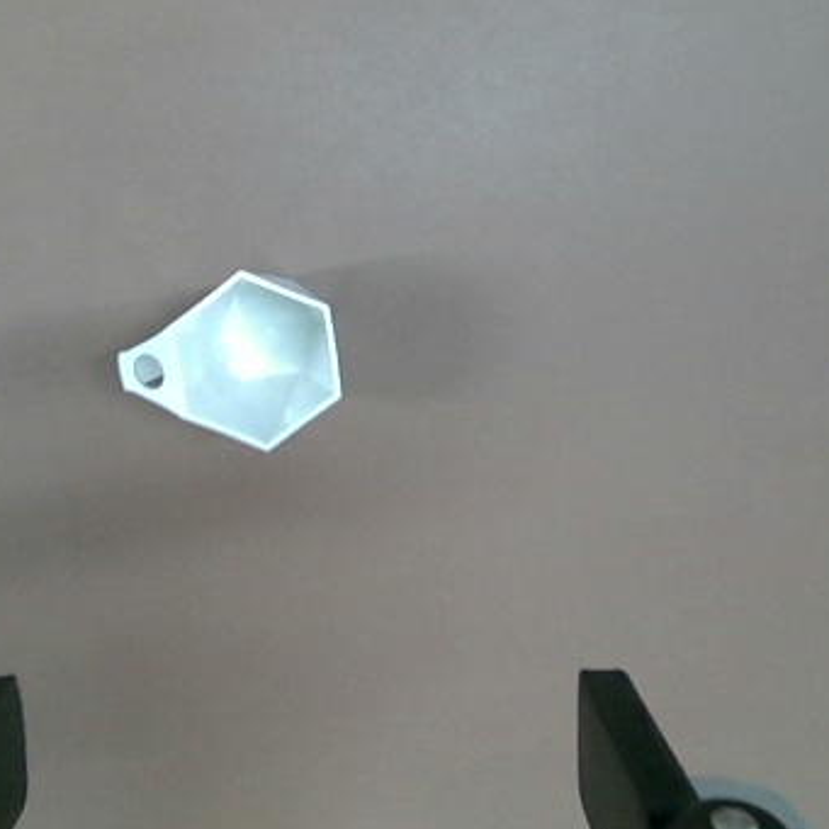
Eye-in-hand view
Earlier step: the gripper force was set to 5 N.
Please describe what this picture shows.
The picture shows a white, hexagonal, hollow object with a holed tab resting on a plain greyish-brown surface, with two dark gripper fingers visible at the lower edge.

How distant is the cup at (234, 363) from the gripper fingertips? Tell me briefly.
My estimate: 37.0cm.

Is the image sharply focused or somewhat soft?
The image is somewhat soft, with slight blurring of fine detail.

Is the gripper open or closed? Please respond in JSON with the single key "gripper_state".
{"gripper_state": "open"}

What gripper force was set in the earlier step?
The gripper force was set to 5 N.

